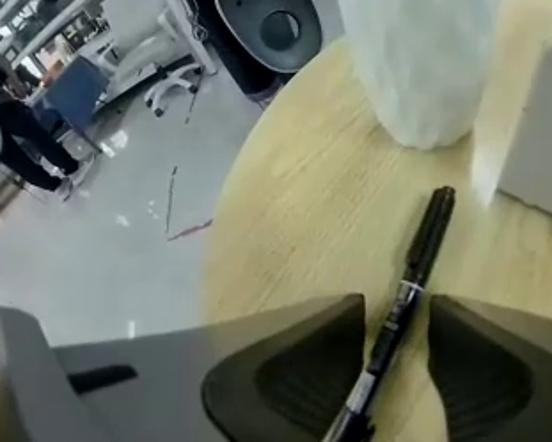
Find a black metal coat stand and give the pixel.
The camera can't see the black metal coat stand from here.

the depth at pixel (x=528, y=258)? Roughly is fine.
8 cm

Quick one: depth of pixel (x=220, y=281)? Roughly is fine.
15 cm

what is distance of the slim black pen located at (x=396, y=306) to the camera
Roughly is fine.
10 cm

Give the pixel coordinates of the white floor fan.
I can't answer that: there isn't a white floor fan in the photo.

